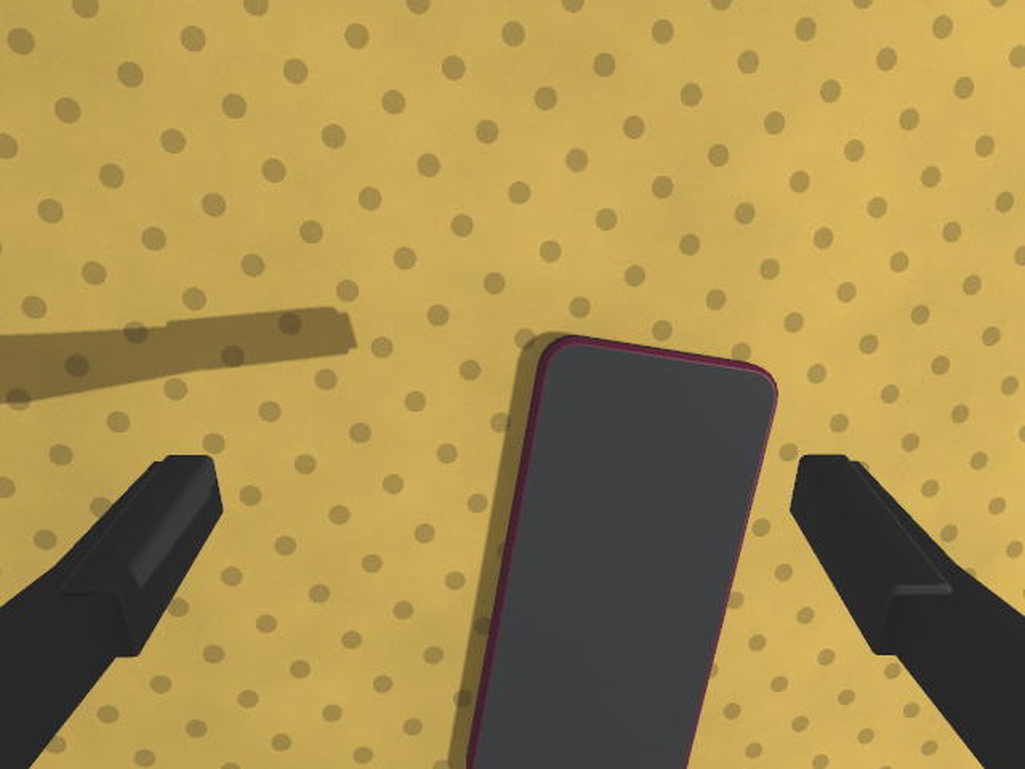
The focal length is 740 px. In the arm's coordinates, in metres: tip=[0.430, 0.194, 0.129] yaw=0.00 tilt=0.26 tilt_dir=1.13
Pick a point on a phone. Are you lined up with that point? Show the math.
Phone: at (619, 555)
Spot straight below the gripper: (471, 376)
Offset right in the picture ≈ 0.045 m
Offset up in the picture ≈ -0.056 m
Picture right, in the arm's axes = (cos(yaw), sin(yaw)) = (cos(0.00), sin(0.00)) = (1.000, 0.000)
Picture up, in the arm's axes = (-sin(yaw), cos(yaw)) = (0.000, 1.000)
Move = offset right · picture right + offset up · picture up = 0.045 · (1.000, 0.000) + (-0.056) · (0.000, 1.000) = (0.045, -0.056) m
Target = tip + move = (0.430, 0.194) + (0.045, -0.056) = (0.475, 0.138) m
Length of the move = √(0.045² + (-0.056)²) = 0.072 m
Lined up (within 0.02 m)? 0.072 ≥ 0.02, so no
